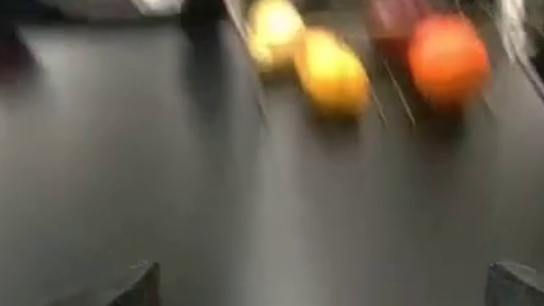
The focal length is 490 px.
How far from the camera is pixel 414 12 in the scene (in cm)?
52.4

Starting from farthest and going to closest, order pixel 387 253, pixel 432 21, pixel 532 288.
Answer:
pixel 432 21, pixel 387 253, pixel 532 288

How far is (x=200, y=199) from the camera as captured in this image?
422mm

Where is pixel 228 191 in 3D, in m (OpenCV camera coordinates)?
(-0.038, 0.034, 0.427)

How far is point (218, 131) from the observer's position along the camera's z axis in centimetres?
48.7

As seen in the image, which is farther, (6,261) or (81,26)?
(81,26)

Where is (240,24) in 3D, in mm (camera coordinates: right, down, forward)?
(-39, -156, 624)

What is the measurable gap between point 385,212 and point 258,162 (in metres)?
0.124

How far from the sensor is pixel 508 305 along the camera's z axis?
0.094m

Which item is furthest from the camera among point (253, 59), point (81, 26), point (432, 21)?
point (81, 26)

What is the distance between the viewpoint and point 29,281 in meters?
0.365

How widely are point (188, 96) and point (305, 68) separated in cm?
12.7

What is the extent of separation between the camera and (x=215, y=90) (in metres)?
0.535

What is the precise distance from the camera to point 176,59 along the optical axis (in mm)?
579

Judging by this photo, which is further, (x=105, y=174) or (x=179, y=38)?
(x=179, y=38)

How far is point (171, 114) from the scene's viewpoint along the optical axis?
1.663ft

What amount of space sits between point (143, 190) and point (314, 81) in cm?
19.1

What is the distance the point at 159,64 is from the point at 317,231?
11.57 inches

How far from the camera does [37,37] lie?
2.053 feet

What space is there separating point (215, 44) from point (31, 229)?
305mm

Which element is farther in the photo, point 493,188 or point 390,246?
point 493,188

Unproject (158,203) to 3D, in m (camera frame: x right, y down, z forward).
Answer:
(-0.097, 0.044, 0.420)

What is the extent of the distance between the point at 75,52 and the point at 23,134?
14.7 cm
